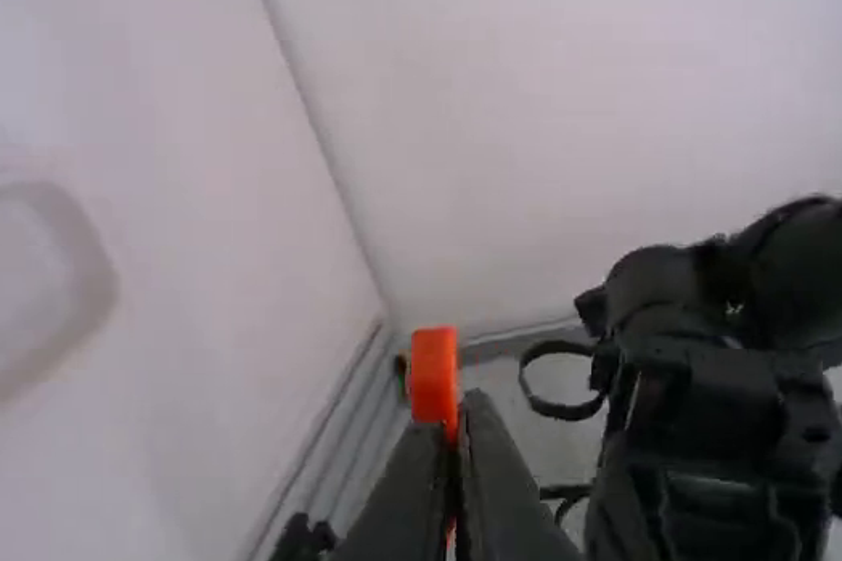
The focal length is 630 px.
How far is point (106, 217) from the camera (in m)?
0.568
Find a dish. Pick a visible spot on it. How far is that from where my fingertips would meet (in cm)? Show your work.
Where the fingertips would meet: at (454, 428), depth ~ 9.5 cm
Dish: at (5, 291), depth ~ 46.0 cm
Ahead = object depth - fingertip depth = 46.0 - 9.5 = 36.5 cm
Right of the fingertips ~ -33.0 cm
Down from the fingertips ~ 3.3 cm
Total distance = sqrt(ahead**2 + right**2 + down**2) = sqrt(36.5**2 + (-33.0)**2 + 3.3**2) = 49.3 cm
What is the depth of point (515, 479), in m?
0.066
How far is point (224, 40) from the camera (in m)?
0.827
